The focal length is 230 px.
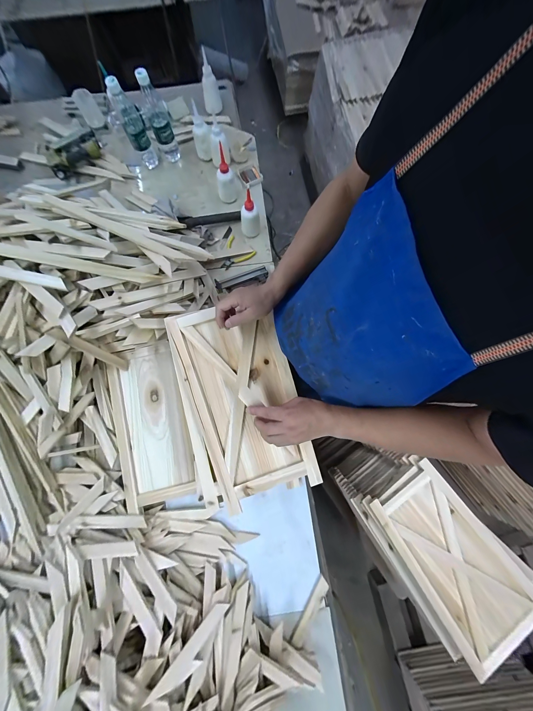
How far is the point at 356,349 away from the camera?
30.5 centimetres

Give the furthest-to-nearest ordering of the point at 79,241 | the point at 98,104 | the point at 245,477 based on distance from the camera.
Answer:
the point at 98,104
the point at 79,241
the point at 245,477

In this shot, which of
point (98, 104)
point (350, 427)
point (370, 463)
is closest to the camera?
point (350, 427)

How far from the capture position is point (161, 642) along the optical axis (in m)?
0.504

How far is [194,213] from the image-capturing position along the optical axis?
2.543 ft

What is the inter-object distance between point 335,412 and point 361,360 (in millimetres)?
156

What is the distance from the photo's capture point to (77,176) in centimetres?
85.7

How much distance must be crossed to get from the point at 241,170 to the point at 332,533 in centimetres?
188.6

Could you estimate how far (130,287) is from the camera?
2.065 feet

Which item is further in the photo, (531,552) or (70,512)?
(531,552)

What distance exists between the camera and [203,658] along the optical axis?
500mm

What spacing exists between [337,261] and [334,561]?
1669 mm

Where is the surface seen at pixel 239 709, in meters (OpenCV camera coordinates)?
(-0.056, 0.733, 0.481)

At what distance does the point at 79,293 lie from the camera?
587mm

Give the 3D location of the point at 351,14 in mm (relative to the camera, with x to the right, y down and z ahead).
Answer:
(466, -1878, 1279)

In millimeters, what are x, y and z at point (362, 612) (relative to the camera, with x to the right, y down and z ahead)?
(484, 1299, 1172)

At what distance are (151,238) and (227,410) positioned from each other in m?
0.504

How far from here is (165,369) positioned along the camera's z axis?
692 mm

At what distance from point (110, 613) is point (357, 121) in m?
1.864

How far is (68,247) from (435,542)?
1.190 meters

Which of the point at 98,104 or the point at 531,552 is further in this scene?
the point at 531,552

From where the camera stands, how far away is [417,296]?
22.3 cm
